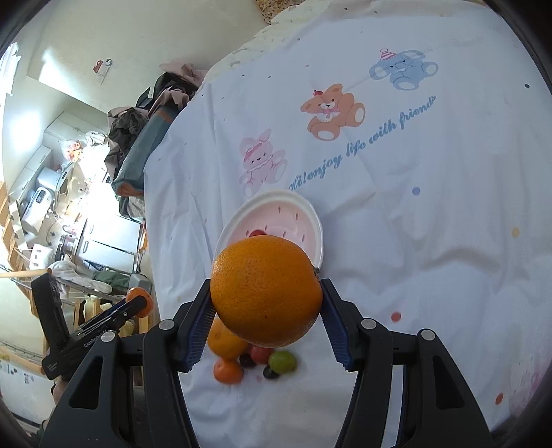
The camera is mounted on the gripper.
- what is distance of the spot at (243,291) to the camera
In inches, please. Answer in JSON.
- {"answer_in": 3.6}
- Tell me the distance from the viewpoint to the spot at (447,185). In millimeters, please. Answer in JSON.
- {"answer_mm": 162}
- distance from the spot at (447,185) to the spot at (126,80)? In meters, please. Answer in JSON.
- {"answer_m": 1.857}
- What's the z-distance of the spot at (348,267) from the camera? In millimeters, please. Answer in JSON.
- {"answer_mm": 218}
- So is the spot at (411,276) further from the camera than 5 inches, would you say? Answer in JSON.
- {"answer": true}
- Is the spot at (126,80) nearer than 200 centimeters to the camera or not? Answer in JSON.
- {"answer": true}
